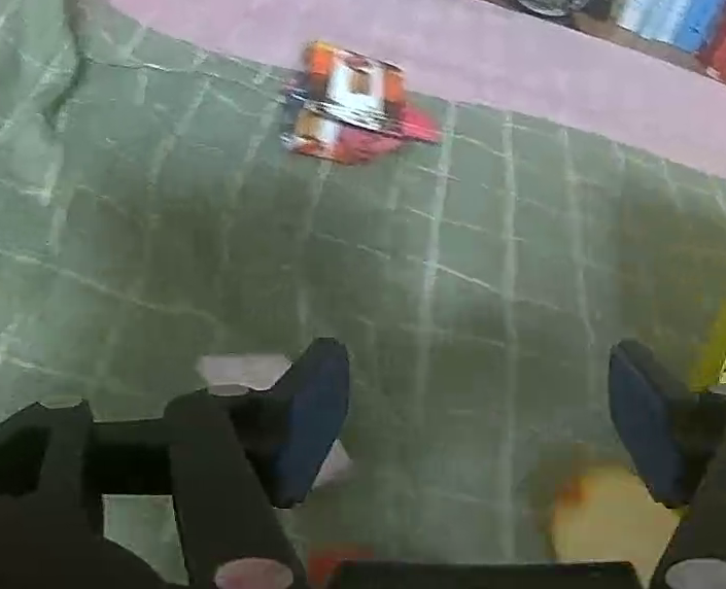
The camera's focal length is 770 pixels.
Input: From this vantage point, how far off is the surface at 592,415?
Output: 24.6 cm
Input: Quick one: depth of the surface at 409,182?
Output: 30.8 cm
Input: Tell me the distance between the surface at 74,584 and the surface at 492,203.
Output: 27.0 cm
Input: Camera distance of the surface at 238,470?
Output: 8.6 cm
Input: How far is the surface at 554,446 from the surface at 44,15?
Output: 24.3 cm
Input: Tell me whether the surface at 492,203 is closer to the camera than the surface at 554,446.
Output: Nope
